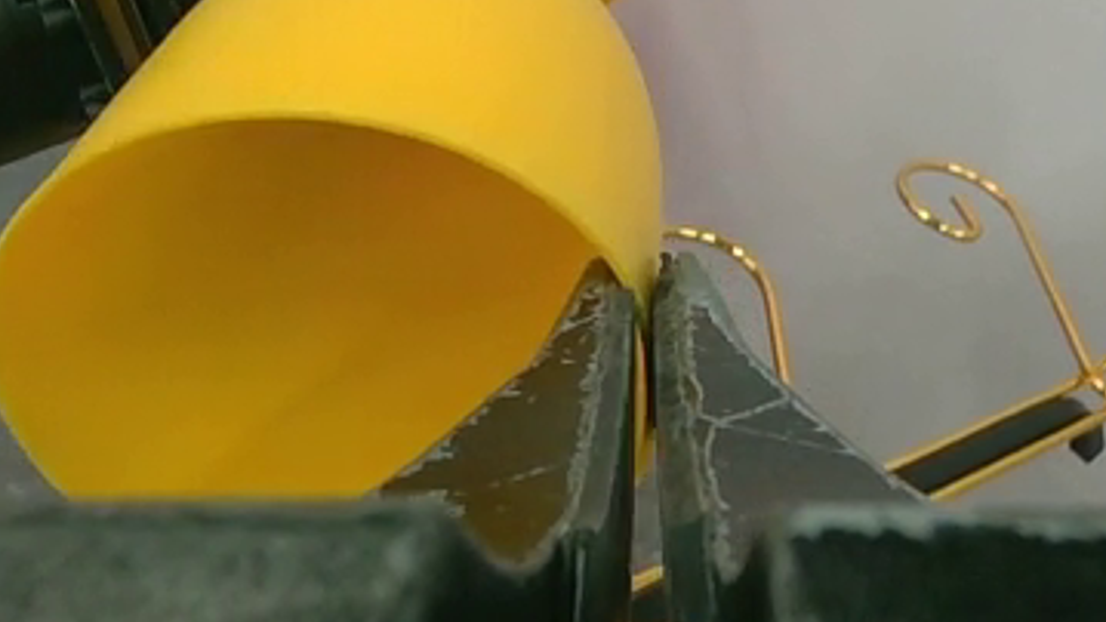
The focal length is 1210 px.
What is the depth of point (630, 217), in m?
0.139
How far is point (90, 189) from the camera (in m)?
0.155
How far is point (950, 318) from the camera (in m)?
0.680
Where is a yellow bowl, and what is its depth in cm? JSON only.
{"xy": [328, 223], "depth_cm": 19.7}
